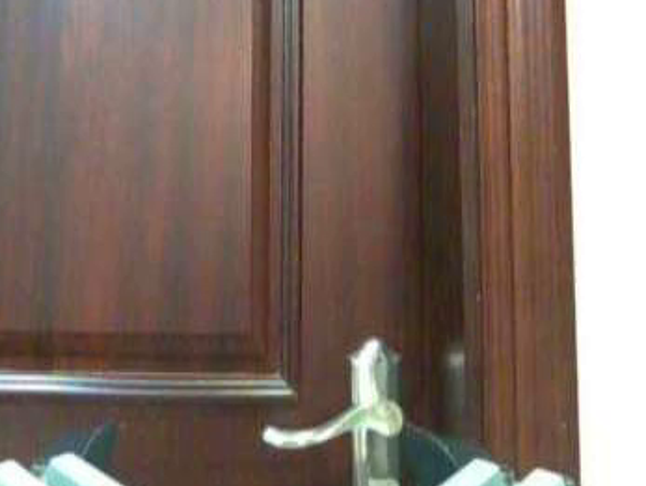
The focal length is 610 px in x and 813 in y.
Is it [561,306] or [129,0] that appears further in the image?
[129,0]

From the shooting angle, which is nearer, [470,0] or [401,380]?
[470,0]

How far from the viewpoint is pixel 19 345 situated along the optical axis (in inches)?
20.55

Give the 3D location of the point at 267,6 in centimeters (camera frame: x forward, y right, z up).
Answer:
(58.4, -5.5, 17.2)

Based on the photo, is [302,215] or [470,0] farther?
[302,215]

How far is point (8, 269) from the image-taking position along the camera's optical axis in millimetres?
526

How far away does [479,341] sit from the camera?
18.89 inches

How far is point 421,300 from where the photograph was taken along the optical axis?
0.57 meters

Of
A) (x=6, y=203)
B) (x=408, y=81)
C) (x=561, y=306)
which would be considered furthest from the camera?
(x=408, y=81)

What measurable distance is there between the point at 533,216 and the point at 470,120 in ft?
0.24

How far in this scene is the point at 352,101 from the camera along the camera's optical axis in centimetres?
58.7

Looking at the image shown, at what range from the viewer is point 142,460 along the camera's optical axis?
1.732 feet

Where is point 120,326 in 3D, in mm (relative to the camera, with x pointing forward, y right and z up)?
(538, -187, -58)

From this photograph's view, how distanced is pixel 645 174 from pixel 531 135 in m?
0.10

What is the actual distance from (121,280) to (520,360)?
1.109 feet

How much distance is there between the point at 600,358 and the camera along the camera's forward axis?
1.632 ft

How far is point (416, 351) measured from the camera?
0.57 m

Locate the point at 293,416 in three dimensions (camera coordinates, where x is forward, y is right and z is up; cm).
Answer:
(55.1, -2.8, -11.7)

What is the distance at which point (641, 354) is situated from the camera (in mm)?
502

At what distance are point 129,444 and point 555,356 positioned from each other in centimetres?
35.2

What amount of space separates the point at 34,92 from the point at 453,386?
0.42 meters

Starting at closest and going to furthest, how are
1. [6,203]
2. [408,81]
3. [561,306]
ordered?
[561,306], [6,203], [408,81]

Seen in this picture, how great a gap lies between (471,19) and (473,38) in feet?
0.04
